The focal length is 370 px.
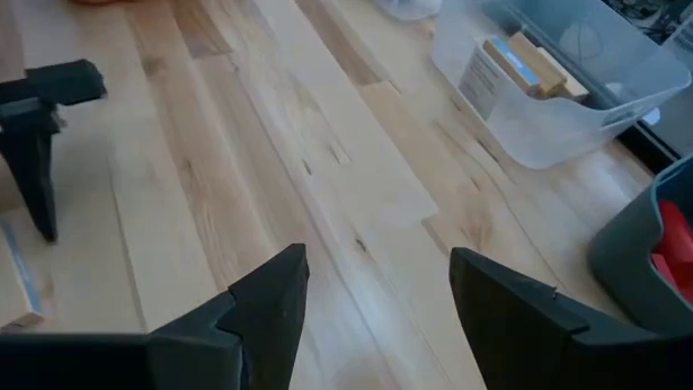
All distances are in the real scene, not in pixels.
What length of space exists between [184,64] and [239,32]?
72 millimetres

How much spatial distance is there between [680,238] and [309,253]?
27.2cm

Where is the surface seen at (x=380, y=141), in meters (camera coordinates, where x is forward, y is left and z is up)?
(0.325, -0.030, 0.047)

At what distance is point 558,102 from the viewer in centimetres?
27.0

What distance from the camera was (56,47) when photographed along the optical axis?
13.30 inches

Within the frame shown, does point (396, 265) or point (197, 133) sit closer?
point (396, 265)

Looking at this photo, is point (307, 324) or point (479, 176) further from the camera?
point (479, 176)

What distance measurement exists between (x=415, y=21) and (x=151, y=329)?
409 millimetres

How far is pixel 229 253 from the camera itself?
252mm

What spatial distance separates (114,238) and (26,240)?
52 mm

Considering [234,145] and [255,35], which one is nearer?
[234,145]

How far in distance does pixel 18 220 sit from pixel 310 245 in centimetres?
19.4

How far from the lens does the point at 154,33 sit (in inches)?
14.39

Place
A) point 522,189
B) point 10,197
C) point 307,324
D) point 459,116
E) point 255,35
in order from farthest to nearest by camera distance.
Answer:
1. point 255,35
2. point 459,116
3. point 522,189
4. point 10,197
5. point 307,324

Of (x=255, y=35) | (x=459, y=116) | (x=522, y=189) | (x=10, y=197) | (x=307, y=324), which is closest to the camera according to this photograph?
(x=307, y=324)

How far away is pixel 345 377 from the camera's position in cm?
21.8

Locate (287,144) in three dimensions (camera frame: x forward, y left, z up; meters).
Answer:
(0.310, 0.049, 0.042)

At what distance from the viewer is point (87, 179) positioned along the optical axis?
269 millimetres

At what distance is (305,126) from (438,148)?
119 mm

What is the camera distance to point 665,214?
28.3 centimetres

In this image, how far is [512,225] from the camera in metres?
0.293

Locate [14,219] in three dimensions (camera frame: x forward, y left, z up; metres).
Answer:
(0.246, 0.221, -0.016)

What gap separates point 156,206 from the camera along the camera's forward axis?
0.865ft
